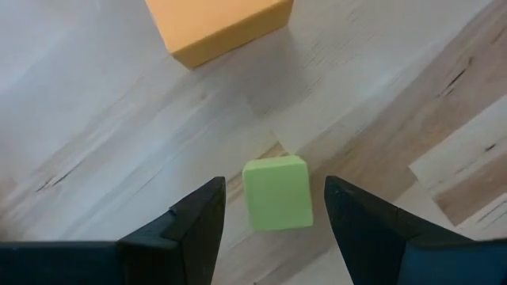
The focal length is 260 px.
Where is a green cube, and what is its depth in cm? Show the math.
Pixel: (276, 192)
Endpoints: (245, 197), (309, 189)
Apparent span = √((309 - 245)² + (197 - 189)²) = 64 px
Actual span ≈ 2.8 cm
Distance from the camera = focal length · actual span / apparent span = 260 · 2.8 / 64 = 11.4 cm
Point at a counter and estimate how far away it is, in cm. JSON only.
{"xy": [94, 119], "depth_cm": 14.8}
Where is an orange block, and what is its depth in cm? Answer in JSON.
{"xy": [218, 23], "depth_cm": 11.2}
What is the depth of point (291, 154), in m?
0.14
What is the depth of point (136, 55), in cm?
14.3
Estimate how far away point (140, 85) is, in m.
0.14
